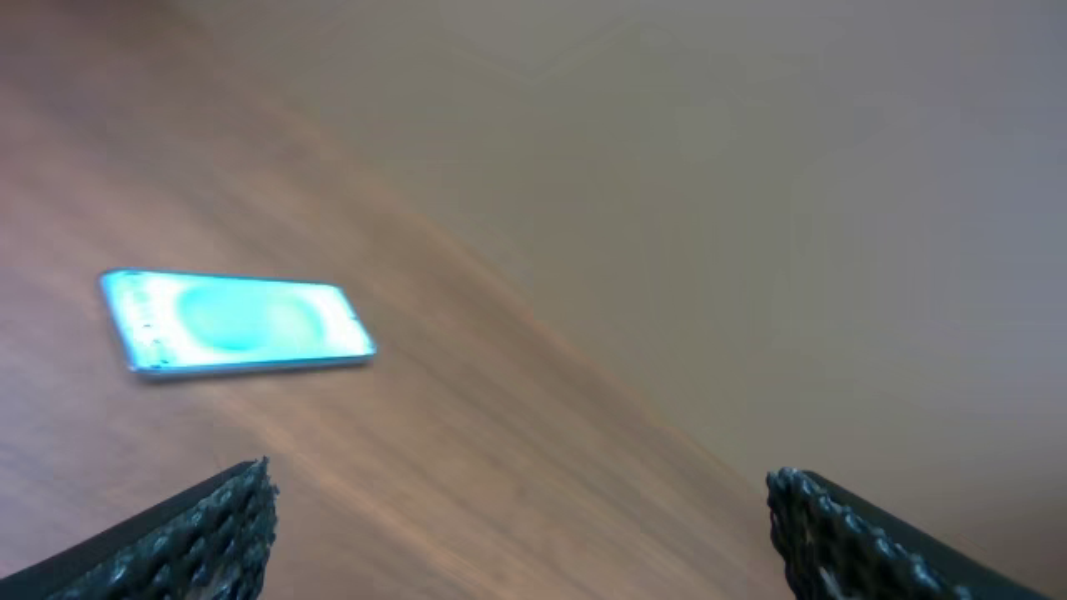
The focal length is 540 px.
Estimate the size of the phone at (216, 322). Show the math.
Actual size ≈ 14.7 cm
Opposite edges: (114, 322), (360, 322)
Size in pixels = 360 − 114 = 246 px
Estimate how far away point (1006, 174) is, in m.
0.540
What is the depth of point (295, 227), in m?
0.430
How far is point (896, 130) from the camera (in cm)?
53.4
